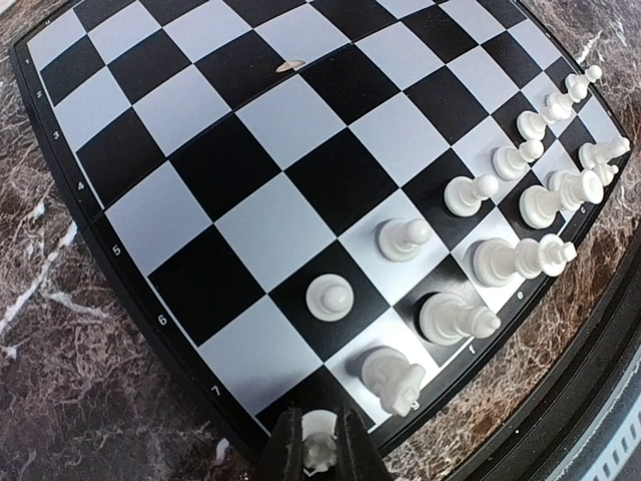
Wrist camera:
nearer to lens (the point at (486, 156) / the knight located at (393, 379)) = knight located at (393, 379)
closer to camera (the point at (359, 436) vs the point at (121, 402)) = point at (359, 436)
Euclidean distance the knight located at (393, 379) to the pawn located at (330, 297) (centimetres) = 3
